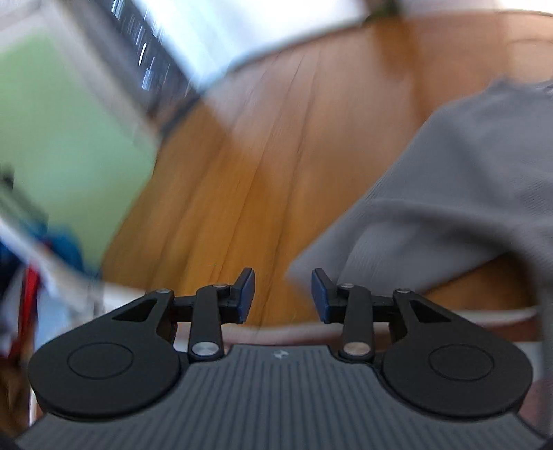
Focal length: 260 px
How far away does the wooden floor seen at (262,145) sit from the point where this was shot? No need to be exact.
17 in
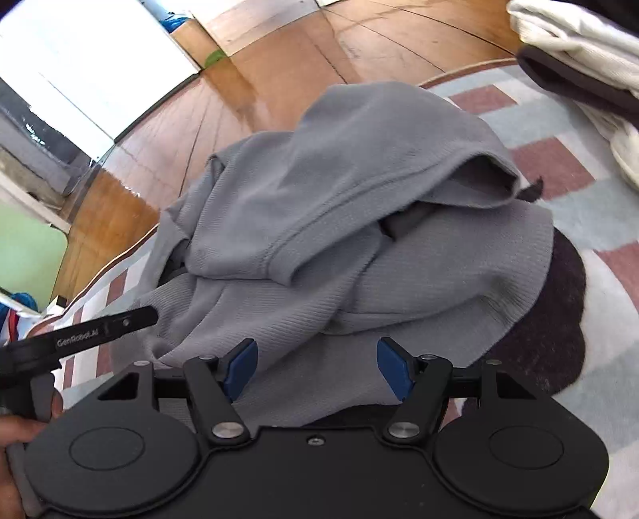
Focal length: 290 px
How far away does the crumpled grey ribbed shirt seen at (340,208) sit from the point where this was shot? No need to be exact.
8 in
